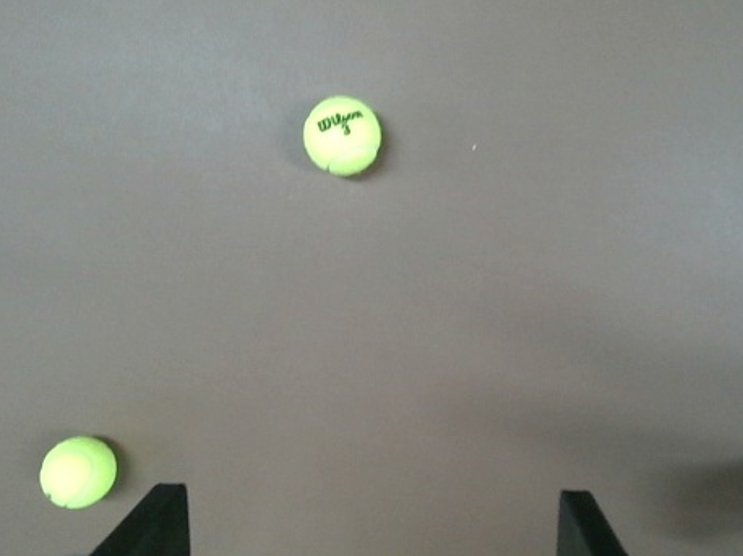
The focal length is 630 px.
Horizontally, the ball @ (x=341, y=127) is offset from the gripper to the left.
Counting only the direction the gripper points, the ball @ (x=341, y=127) is ahead of the jaw tips by 15.4 in.
